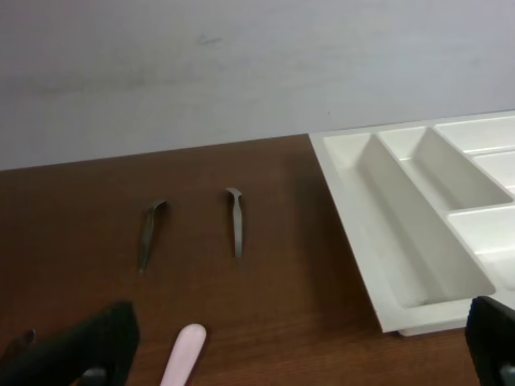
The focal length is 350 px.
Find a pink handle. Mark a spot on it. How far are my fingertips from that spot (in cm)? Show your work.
Where the fingertips would meet: at (301, 317), depth ≈ 9.5 cm
Pink handle: at (192, 333), depth ≈ 27.9 cm
Forward = object depth − fingertip depth = 27.9 − 9.5 = 18.4 cm
Right of the fingertips ≈ -9.0 cm
Down from the fingertips ≈ 7.9 cm
Straight-line distance = √(forward² + right² + down²) = √(18.4² + (-9.0)² + 7.9²) = 22.0 cm
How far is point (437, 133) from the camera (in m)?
0.479
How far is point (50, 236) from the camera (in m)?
0.414
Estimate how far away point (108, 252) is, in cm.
38.3
